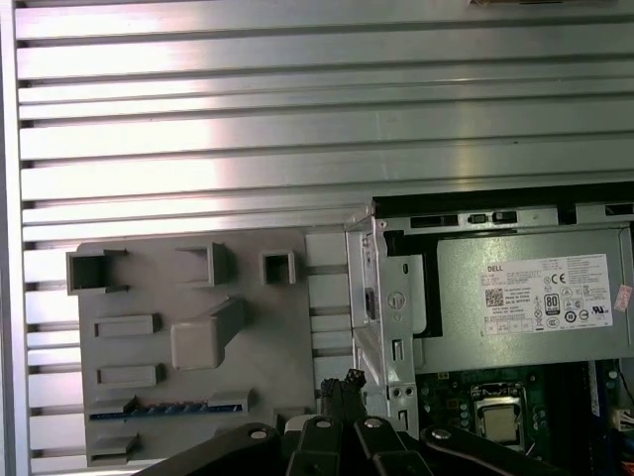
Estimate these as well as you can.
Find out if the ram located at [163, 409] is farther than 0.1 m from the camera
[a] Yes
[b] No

a

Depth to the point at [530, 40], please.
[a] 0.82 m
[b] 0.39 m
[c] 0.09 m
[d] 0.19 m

b

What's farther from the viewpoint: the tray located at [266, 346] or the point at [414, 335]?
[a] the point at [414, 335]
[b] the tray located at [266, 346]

b

